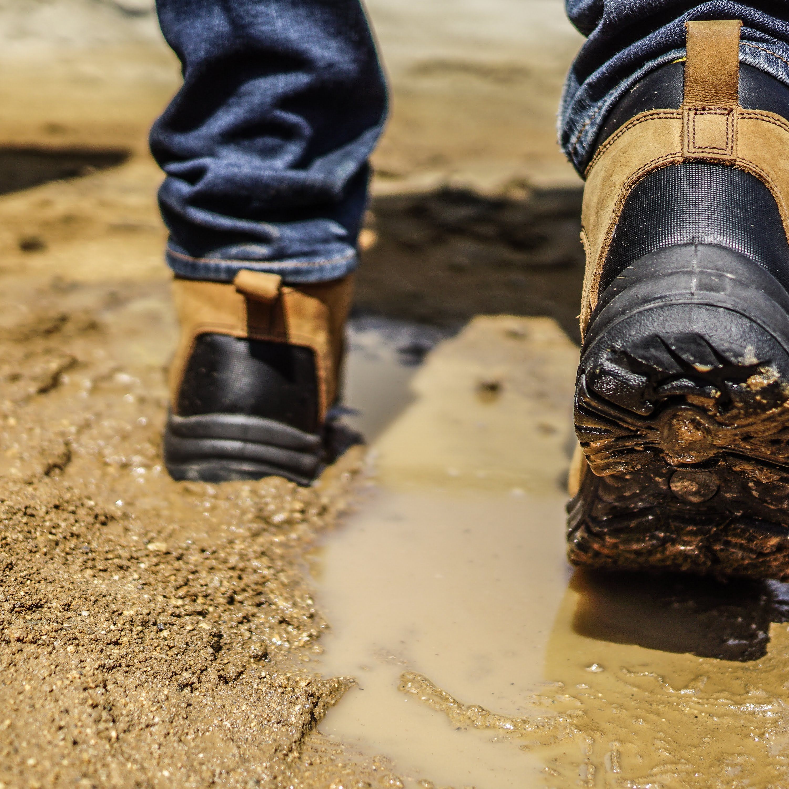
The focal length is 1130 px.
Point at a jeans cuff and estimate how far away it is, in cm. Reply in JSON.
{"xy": [749, 56], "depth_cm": 52.6}
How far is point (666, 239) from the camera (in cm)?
50.1
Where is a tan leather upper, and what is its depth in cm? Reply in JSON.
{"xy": [717, 145], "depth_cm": 51.6}
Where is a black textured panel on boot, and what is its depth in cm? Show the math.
Position in the image: (704, 220)
Opposite edges: (624, 208), (785, 236)
Span in the image = sqrt((785 - 624)**2 + (236 - 208)**2) = 163 px
True span ~ 7.3 cm
Distance from the camera = focal length * true span / span in the image = 1130 * 7.3 / 163 = 50.6 cm
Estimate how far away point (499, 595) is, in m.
0.608
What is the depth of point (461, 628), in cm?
58.2
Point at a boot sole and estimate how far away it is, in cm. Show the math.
Position in the image: (696, 425)
Opposite edges: (693, 246), (698, 573)
Span in the image = sqrt((698 - 693)**2 + (573 - 246)**2) = 327 px
True span ~ 13.8 cm
Distance from the camera = focal length * true span / span in the image = 1130 * 13.8 / 327 = 47.7 cm
